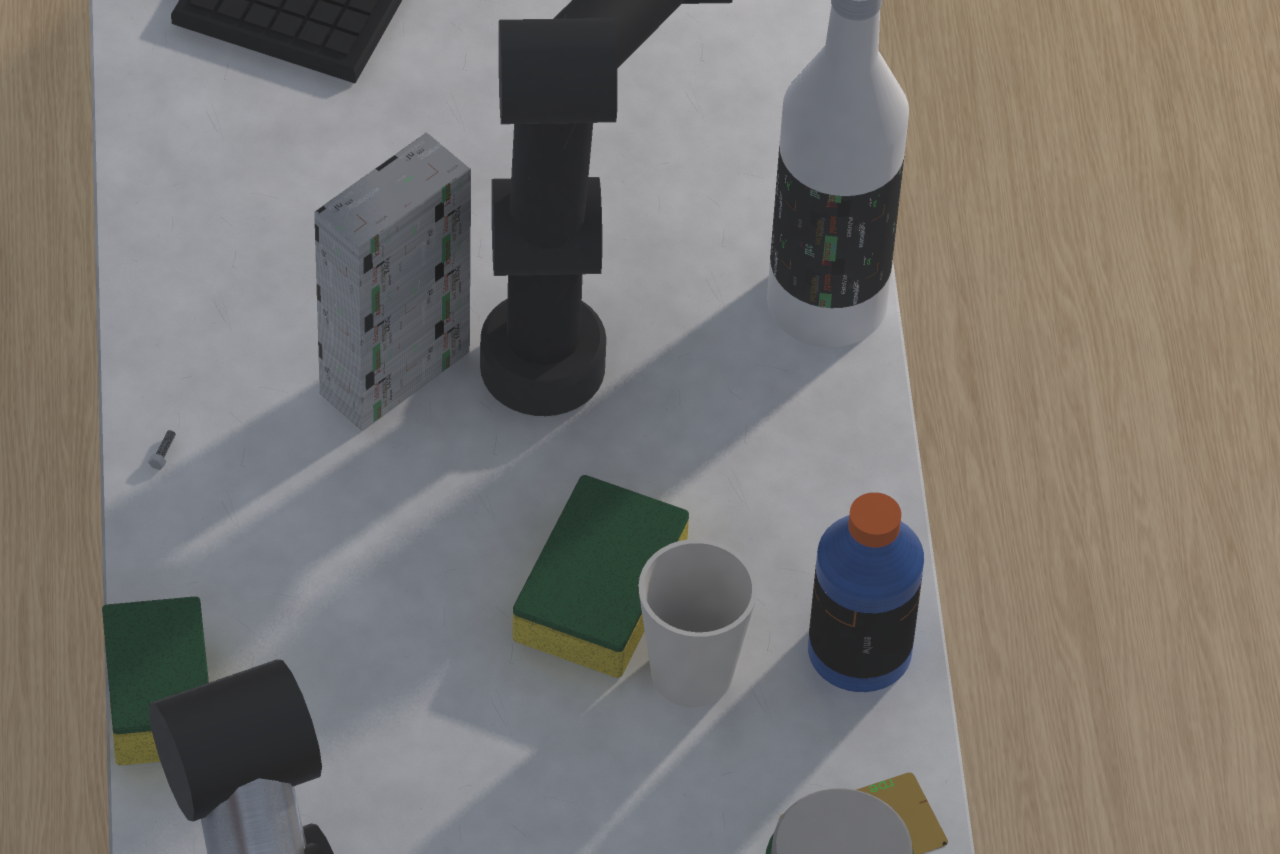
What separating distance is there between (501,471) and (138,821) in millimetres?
329

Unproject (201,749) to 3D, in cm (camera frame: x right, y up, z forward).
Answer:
(-23.1, -17.0, 276.5)

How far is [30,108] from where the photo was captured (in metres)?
4.541

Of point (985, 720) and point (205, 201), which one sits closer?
point (205, 201)

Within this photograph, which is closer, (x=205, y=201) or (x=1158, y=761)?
(x=205, y=201)

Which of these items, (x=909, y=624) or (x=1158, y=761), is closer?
(x=909, y=624)

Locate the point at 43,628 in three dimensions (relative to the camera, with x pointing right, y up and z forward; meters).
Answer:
(-0.479, -0.162, 4.220)

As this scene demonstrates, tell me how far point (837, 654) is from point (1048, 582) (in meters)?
1.196

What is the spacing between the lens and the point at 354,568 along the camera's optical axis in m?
3.168

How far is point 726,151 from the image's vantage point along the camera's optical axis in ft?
11.058

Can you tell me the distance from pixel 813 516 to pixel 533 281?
0.226 metres

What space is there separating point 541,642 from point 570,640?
2.2cm

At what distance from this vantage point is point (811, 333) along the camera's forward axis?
3270 mm

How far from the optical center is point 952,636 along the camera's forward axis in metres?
4.243

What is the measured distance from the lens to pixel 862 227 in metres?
3.187

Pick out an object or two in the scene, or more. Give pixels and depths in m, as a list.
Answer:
- bottle [838, 186]: 3.151 m
- sponge [149, 666]: 3.073 m

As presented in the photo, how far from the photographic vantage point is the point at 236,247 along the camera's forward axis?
130.37 inches

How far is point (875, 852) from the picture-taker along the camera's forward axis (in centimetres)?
289.5
